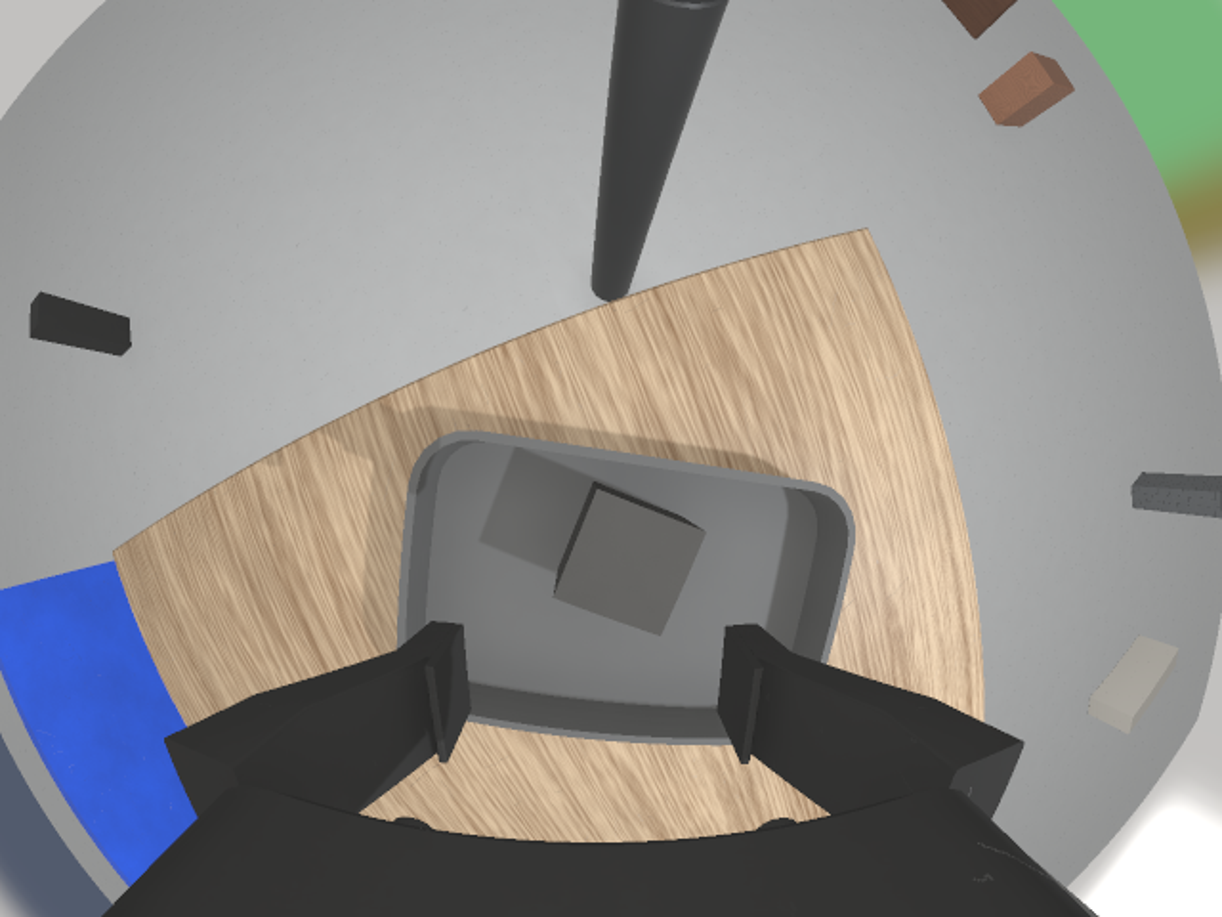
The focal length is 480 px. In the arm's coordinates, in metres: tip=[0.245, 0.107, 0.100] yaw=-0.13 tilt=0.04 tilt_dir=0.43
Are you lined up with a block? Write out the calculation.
Block: at (627, 560)
Where the gripper would land: (586, 568)
Error right in the picture ≈ 0.018 m
Error up in the picture ≈ 0.003 m
Picture right, in the arm's axes = (cos(yaw), sin(yaw)) = (cos(-0.13), sin(-0.13)) = (0.992, -0.130)
Picture up, in the arm's axes = (-sin(yaw), cos(yaw)) = (0.130, 0.992)
Move = error right * picture right + error up * picture up = 0.018 * (0.992, -0.130) + 0.003 * (0.130, 0.992) = (0.018, 0.001) m
Target = tip + move = (0.245, 0.107) + (0.018, 0.001) = (0.263, 0.108) m
Length of the move = sqrt(0.018^2 + 0.001^2) = 0.018 m
Lined up (within 0.02 m)? 0.018 < 0.02, so yes
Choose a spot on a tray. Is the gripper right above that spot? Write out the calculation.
Tray: at (583, 661)
Where the gripper would land: (586, 568)
Error right in the picture ≈ -0.001 m
Error up in the picture ≈ -0.071 m
Picture right, in the arm's axes = (cos(yaw), sin(yaw)) = (cos(-0.13), sin(-0.13)) = (0.992, -0.130)
Picture up, in the arm's axes = (-sin(yaw), cos(yaw)) = (0.130, 0.992)
Move = error right * picture right + error up * picture up = -0.001 * (0.992, -0.130) + (-0.071) * (0.130, 0.992) = (-0.010, -0.070) m
Target = tip + move = (0.245, 0.107) + (-0.010, -0.070) = (0.235, 0.037) m
Length of the move = sqrt((-0.010)^2 + (-0.070)^2) = 0.071 m
Lined up (within 0.02 m)? 0.071 >= 0.02, so no
